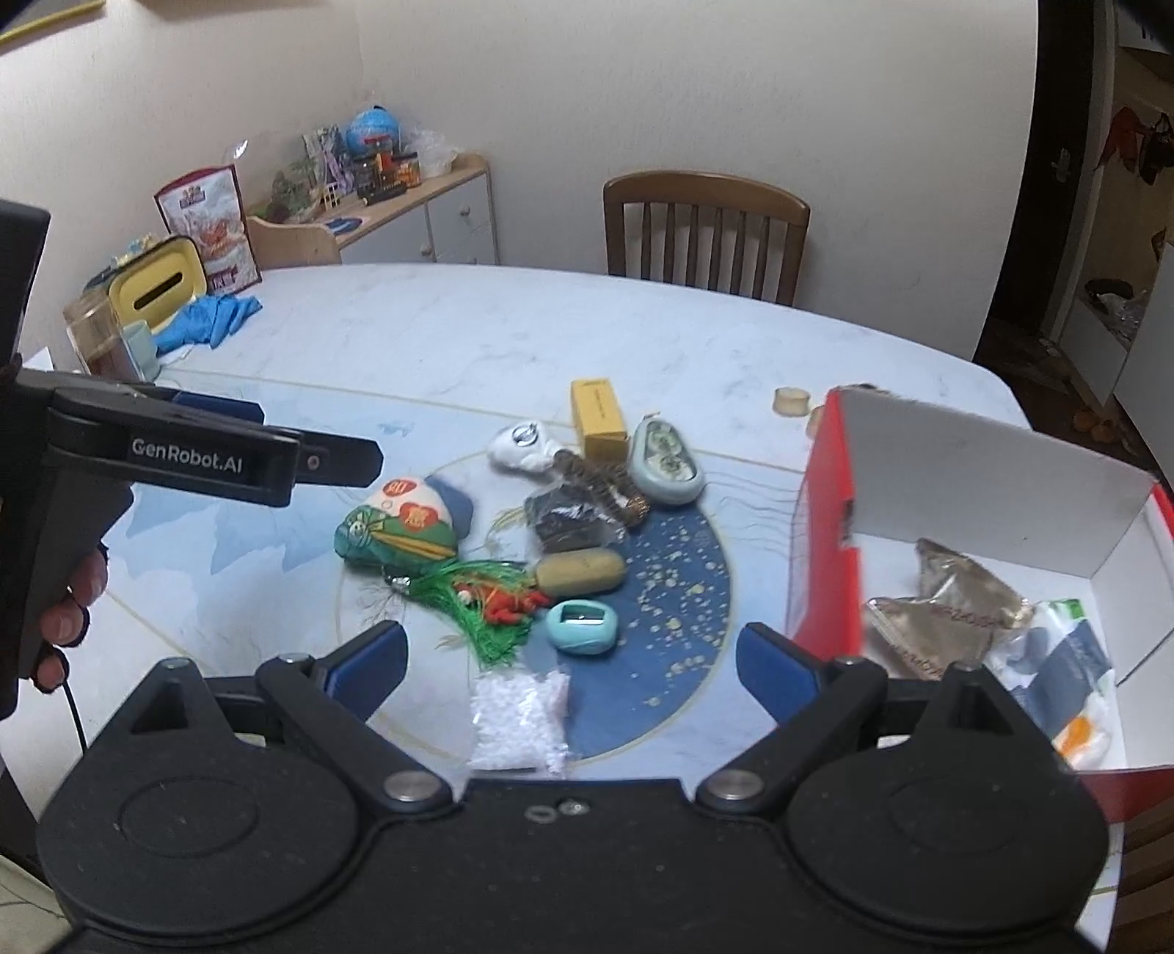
Suppose you trimmed away the right half of the picture. Would most of the yellow container seen at (158, 287) remain?
=> yes
Suppose two copies of the green embroidered pouch slid sideways at the same speed in opposite directions. Which way, left or right, is the one that exits the photo first going?
=> left
If the foil packet seen at (947, 610) were moved slightly leftward in the frame, would it get farther from the green embroidered pouch in the image?
=> no
If someone looks at this photo as it is, which side, right or left, should they search for the foil packet seen at (947, 610)?
=> right
